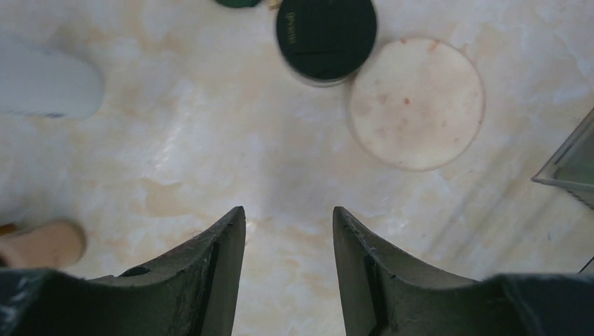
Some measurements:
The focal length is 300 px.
1. An arm moving in from the image's right side grabs the first object it reaches horizontally. Which is it, the beige round disc or the white bottle at (x=50, y=83)?
the beige round disc
2. If this photo were rotated 90 degrees counterclockwise, would the white bottle at (x=50, y=83) be below or above the beige round disc?
below
